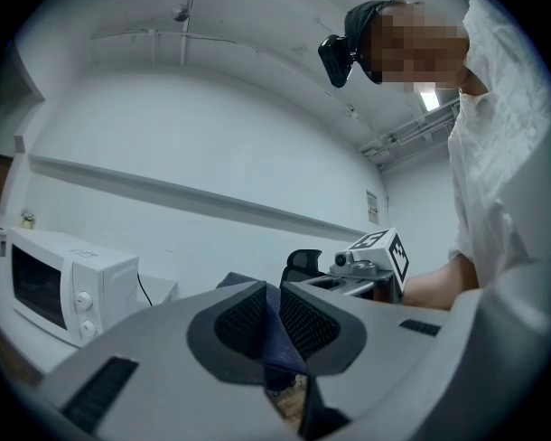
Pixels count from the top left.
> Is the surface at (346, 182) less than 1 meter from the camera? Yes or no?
no
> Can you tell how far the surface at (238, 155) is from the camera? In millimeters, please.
approx. 1094 millimeters
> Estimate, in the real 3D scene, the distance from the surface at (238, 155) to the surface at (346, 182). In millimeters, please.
approx. 1480 millimeters
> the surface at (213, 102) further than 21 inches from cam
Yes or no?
yes
